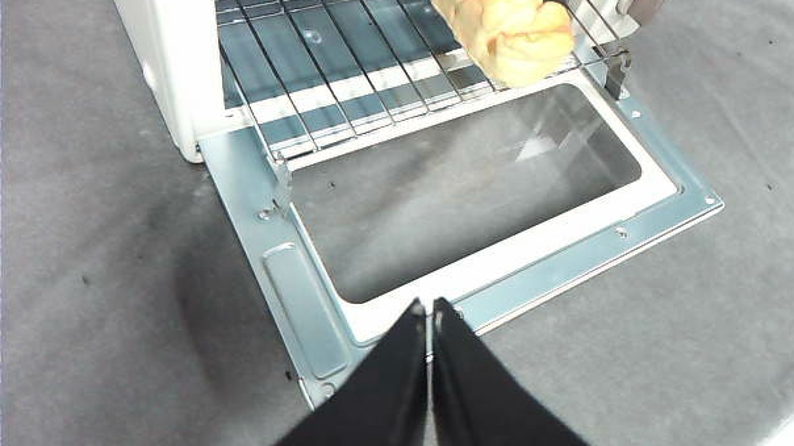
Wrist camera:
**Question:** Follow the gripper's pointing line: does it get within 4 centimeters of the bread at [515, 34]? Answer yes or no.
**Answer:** no

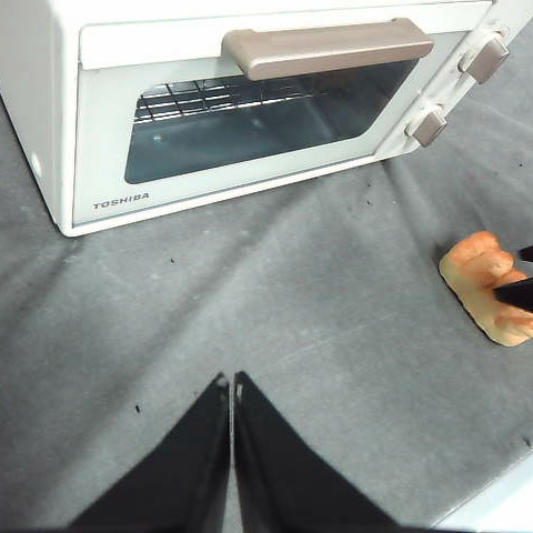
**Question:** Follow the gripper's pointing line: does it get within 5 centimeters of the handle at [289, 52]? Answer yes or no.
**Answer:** no

